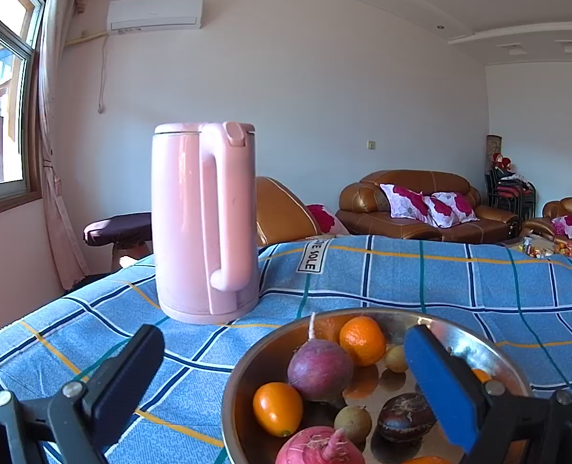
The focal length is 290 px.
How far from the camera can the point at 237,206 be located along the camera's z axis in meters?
0.24

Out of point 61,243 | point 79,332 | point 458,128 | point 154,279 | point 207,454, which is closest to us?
point 207,454

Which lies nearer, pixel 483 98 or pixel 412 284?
pixel 412 284

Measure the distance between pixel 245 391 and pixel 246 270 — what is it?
0.11 m

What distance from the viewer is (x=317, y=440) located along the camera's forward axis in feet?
0.39

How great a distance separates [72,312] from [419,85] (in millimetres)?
3723

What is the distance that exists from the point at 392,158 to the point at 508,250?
280.0 centimetres

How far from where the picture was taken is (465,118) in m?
3.30

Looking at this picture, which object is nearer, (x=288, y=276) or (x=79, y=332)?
(x=79, y=332)

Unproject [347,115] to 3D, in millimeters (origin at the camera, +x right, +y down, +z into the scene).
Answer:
(595, -1142, 2629)

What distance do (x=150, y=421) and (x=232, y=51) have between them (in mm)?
2599

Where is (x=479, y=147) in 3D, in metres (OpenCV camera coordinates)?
(2.898, -1.307, 3.510)

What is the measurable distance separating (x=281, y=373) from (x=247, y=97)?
2.41 metres

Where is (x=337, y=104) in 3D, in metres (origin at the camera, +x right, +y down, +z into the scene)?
(0.495, -1.234, 2.568)

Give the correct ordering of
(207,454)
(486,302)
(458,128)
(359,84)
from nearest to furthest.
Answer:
(207,454) < (486,302) < (359,84) < (458,128)

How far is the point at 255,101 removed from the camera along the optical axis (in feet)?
7.50

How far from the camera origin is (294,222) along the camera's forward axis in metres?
1.25

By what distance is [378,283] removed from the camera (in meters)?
0.36

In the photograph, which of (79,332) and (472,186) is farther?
(472,186)

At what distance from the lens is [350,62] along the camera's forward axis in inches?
99.41

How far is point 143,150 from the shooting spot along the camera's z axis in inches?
79.73

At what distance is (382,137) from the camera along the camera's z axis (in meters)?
2.82

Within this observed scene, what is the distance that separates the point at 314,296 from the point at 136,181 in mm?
2147
